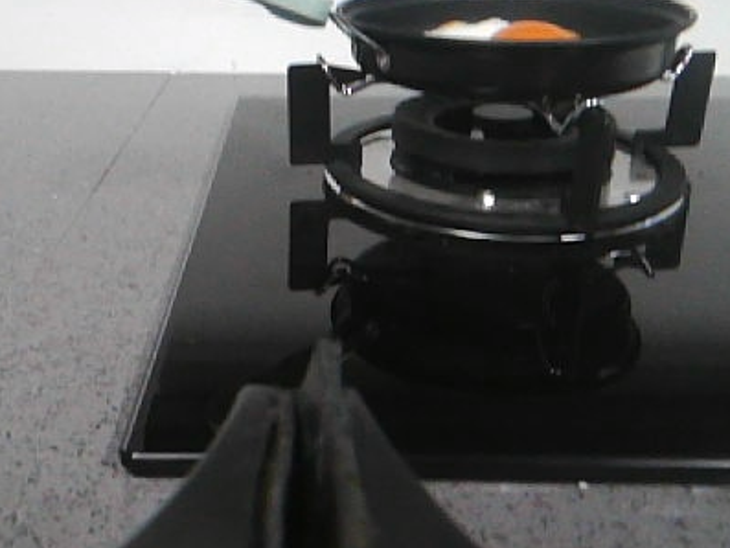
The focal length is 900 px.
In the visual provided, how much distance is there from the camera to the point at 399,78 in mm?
394

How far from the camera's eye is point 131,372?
29.8 cm

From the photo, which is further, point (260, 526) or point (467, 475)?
point (467, 475)

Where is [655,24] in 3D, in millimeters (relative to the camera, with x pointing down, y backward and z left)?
(-123, -453, -142)

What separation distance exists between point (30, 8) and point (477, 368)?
0.538 m

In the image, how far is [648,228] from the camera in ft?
1.351

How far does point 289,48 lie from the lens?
0.709 m

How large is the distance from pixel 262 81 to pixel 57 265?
1.148ft

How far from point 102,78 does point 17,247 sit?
13.30 inches

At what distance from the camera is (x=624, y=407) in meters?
0.285

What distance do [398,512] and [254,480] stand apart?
0.016 meters

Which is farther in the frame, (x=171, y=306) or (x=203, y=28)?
(x=203, y=28)

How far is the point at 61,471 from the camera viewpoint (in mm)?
249

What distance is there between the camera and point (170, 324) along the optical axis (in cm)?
32.5

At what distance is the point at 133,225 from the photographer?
416mm

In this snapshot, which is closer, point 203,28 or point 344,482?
point 344,482

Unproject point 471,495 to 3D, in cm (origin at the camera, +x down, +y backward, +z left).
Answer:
(6.0, -24.8, -2.9)
